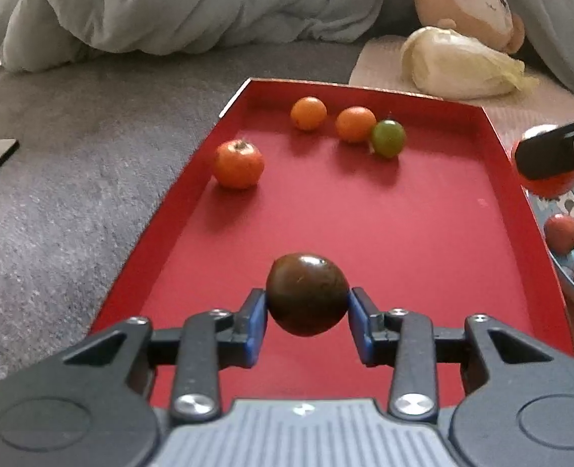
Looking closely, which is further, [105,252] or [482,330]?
[105,252]

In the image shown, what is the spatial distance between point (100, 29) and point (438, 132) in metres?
0.458

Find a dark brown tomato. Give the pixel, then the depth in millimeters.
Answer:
[307,294], 138 millimeters

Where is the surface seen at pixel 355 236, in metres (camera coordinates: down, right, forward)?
(0.002, 0.045, 0.246)

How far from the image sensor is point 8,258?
0.228 metres

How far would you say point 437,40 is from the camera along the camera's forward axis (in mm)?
356

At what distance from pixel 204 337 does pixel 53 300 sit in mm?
176

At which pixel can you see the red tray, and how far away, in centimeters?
(509, 218), 24.3 centimeters

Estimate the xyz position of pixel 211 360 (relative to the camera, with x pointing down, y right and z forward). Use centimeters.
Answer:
(2.9, -1.7, 8.1)

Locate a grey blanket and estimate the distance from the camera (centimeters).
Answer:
[48,223], 25.6 centimeters

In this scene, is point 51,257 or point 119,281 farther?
point 51,257

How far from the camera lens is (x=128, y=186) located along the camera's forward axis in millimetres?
284

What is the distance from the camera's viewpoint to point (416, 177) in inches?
11.34

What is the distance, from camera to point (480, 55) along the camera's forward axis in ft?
1.179

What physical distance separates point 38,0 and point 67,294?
0.506 m

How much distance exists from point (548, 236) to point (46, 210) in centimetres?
39.9

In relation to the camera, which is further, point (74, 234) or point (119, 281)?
point (74, 234)

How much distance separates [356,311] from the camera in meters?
0.129

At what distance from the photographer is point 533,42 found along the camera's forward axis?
0.459 m

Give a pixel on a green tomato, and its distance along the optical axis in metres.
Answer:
[388,138], 0.291 metres

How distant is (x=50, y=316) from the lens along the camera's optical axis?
20.0 centimetres
